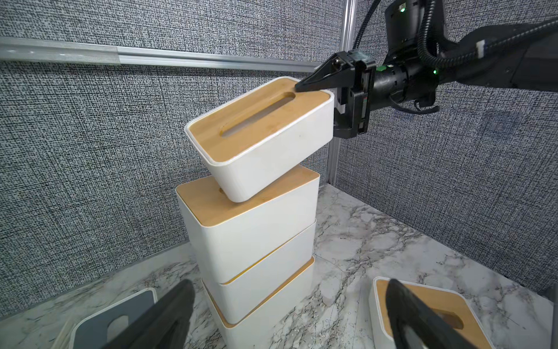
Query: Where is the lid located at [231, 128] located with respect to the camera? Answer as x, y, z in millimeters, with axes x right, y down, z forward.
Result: (-68, -58, 248)
